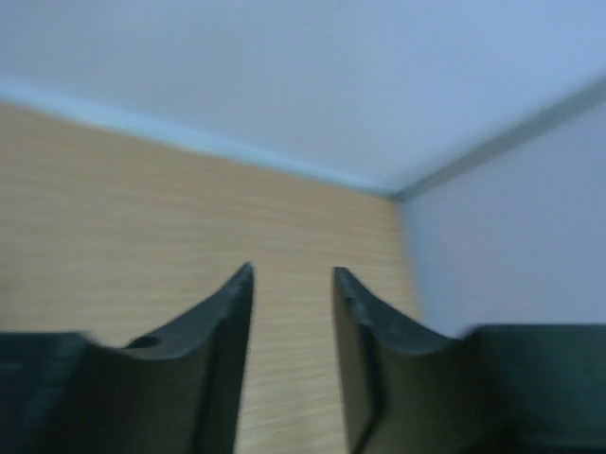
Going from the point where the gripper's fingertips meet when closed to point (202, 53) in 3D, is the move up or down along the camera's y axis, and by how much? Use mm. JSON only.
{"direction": "up", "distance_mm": 279}

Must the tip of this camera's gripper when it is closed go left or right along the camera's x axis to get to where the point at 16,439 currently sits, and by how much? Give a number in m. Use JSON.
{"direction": "left", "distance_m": 0.019}

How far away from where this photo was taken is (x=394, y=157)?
2.902 ft

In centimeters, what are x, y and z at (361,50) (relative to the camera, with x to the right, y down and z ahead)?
(8.9, -27.8, 57.6)

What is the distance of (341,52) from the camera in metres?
0.576

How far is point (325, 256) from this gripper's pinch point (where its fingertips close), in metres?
0.642

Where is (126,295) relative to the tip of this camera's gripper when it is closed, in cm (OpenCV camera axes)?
(-25.3, 7.8, 38.5)

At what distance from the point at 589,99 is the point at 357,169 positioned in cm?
49.2

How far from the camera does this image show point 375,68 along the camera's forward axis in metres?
0.613

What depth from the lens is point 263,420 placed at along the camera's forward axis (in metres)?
0.588

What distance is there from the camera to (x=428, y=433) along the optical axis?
0.053 metres

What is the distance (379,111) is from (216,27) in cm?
34.3

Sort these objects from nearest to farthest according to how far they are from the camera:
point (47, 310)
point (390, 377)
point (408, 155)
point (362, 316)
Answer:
point (390, 377) → point (362, 316) → point (47, 310) → point (408, 155)

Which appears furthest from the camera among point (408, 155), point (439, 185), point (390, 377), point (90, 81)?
point (439, 185)

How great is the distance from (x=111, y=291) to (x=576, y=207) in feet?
2.868

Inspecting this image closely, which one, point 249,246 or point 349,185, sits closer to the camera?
point 249,246

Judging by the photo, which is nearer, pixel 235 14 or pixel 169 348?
pixel 169 348

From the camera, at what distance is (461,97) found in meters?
0.708

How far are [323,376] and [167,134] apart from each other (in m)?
0.525

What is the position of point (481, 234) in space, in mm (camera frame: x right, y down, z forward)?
(437, 12, 910)

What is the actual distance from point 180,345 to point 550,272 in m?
0.892

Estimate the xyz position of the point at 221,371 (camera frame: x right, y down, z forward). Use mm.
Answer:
(-19, 33, 85)

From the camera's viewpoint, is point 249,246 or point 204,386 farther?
point 249,246

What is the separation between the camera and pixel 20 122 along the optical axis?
53.3cm

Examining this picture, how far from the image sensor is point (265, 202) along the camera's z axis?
2.444 ft

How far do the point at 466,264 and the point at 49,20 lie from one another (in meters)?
0.937

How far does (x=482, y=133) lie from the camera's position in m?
0.832
